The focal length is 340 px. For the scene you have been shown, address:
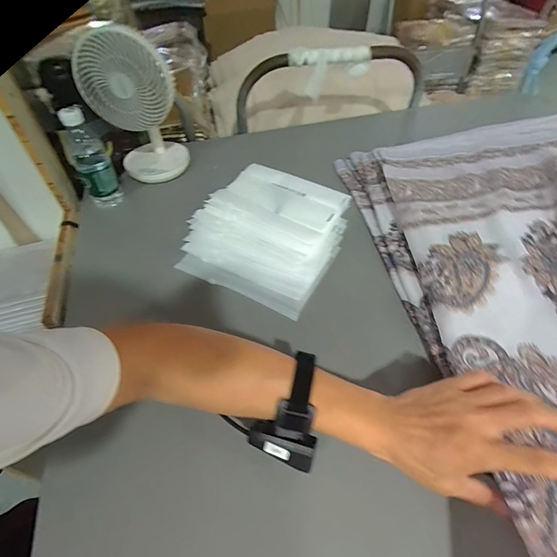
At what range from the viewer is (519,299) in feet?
1.50

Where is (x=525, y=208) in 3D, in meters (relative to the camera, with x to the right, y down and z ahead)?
(0.416, -0.118, 0.573)

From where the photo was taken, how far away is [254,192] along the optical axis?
0.67 m

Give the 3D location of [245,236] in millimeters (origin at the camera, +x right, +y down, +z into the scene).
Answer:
(-57, -74, 592)

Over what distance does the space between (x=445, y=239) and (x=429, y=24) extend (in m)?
1.81

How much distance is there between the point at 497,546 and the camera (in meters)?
0.32

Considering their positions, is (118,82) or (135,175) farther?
(135,175)

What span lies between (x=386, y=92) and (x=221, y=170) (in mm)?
705

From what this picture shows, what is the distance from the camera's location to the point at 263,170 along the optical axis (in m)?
0.70

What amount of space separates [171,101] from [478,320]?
622 millimetres

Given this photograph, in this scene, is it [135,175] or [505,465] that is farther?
[135,175]

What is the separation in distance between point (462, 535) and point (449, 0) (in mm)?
2797

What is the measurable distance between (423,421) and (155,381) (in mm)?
243

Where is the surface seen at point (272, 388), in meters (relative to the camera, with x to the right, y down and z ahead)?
(-0.005, 0.101, 0.313)

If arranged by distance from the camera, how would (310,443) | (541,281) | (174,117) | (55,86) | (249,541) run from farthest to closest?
(174,117)
(55,86)
(541,281)
(249,541)
(310,443)

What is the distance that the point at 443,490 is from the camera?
0.30 meters

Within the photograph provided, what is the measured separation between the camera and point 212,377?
30.3 cm

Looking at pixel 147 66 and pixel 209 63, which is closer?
pixel 147 66

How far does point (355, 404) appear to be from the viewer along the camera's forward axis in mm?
323

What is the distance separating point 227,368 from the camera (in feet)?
1.01

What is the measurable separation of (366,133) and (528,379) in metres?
0.74

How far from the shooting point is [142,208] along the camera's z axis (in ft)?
2.38

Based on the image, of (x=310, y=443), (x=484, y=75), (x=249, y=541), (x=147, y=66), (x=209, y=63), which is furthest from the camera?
(x=484, y=75)
